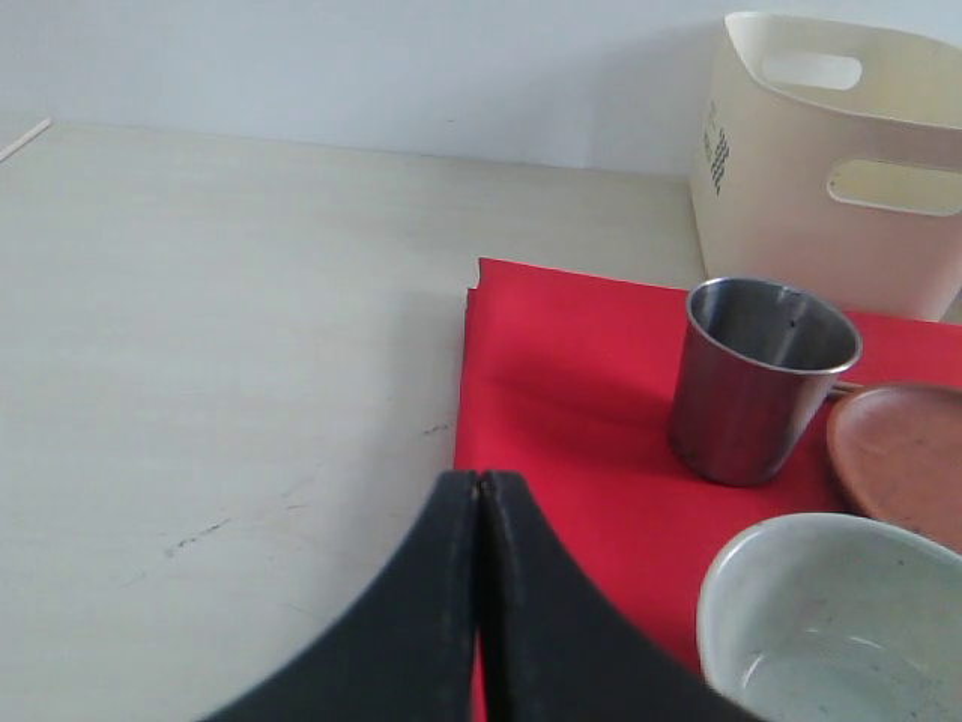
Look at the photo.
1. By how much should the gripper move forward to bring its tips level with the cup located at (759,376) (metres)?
0.187 m
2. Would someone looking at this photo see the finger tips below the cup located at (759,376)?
yes
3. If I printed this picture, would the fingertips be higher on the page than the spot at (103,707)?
yes
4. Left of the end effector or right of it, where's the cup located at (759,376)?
right
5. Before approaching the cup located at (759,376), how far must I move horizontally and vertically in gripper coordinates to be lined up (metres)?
right by 0.118 m / down by 0.058 m
